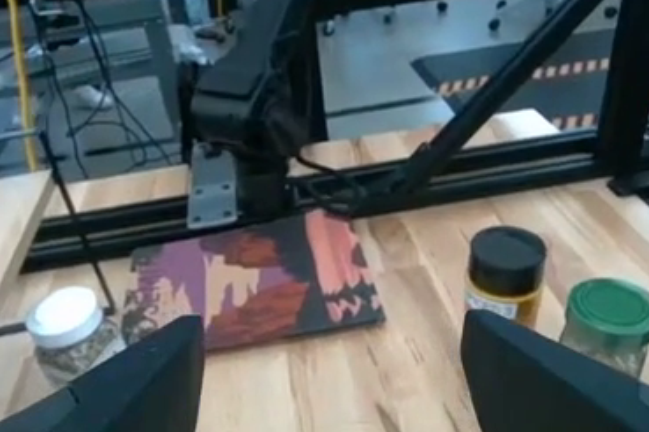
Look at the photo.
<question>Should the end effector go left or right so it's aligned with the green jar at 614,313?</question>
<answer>Right.</answer>
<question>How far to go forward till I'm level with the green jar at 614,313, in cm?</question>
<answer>Around 16.8 cm.</answer>
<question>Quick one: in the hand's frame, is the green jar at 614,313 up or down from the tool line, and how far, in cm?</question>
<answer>Down 8.1 cm.</answer>
